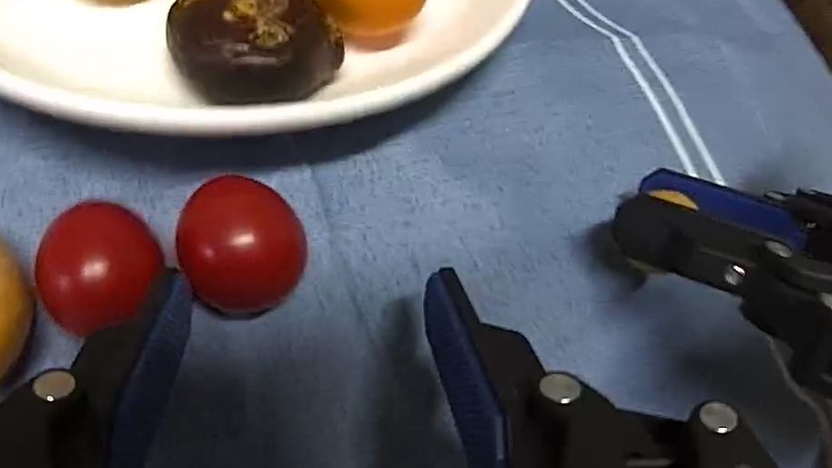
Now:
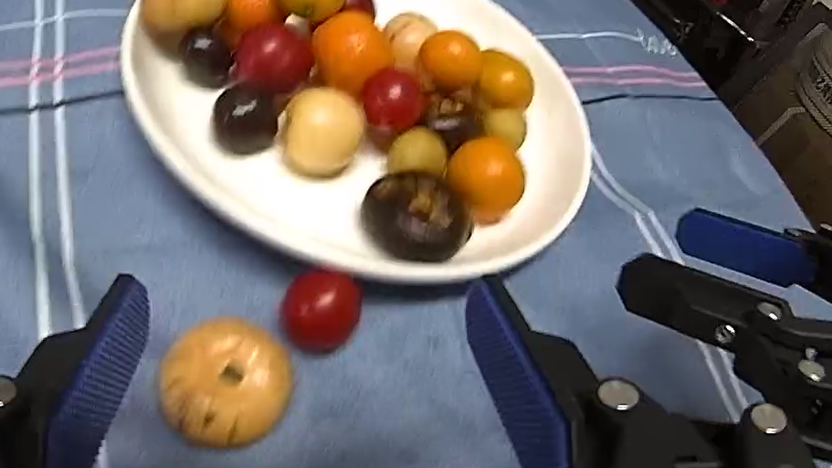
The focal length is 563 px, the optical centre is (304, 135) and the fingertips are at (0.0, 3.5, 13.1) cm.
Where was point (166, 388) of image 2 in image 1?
out of view
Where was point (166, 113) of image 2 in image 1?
out of view
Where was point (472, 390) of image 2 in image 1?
[344, 293]
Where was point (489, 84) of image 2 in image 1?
out of view
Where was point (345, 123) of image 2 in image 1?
out of view
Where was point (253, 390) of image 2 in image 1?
out of view
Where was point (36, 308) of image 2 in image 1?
out of view
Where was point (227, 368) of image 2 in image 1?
out of view
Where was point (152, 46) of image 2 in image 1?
out of view
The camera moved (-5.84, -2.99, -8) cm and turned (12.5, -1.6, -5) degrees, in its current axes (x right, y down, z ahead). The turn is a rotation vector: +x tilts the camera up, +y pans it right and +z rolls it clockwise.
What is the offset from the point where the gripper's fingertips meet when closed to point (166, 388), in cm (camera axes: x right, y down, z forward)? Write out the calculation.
Match in image 1: out of view, so can't triangulate
Depth ≈ 16.1 cm
Right of the camera ≈ -4.3 cm
Down from the camera ≈ 8.0 cm
From the fingertips = (right, down, depth) − fingertips = (-4.3, 8.0, 16.1) − (0.0, 3.5, 13.1) = (-4.3, 4.5, 3.0) cm
Between the fingers? no
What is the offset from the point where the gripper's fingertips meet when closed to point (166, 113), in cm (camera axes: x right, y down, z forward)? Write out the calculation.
Match in image 1: out of view, so can't triangulate
Depth ≈ 25.3 cm
Right of the camera = (x − centre x) × depth / focal length = (166 − 304) × 25.3 / 563 = -6.2 cm
Down from the camera = (y − centre y) × depth / focal length = (113 − 135) × 25.3 / 563 = -1.0 cm
From the fingertips = (right, down, depth) − fingertips = (-6.2, -1.0, 25.3) − (0.0, 3.5, 13.1) = (-6.2, -4.5, 12.2) cm
Between the fingers? no
